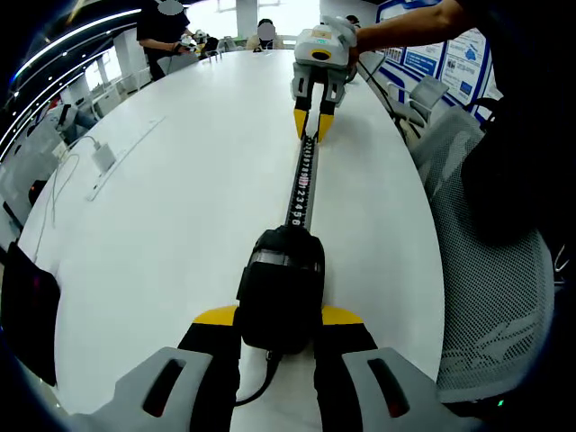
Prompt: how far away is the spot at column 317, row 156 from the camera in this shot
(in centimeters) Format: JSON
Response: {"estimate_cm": 27.1}

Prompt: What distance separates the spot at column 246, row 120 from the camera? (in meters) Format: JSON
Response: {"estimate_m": 0.340}

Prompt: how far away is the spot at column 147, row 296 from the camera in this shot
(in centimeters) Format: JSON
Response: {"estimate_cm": 15.5}

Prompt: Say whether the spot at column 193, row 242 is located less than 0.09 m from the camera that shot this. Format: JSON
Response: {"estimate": false}

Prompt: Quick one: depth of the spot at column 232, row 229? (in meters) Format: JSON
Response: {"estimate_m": 0.204}

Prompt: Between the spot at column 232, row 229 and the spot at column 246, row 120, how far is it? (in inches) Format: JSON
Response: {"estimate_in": 9.9}

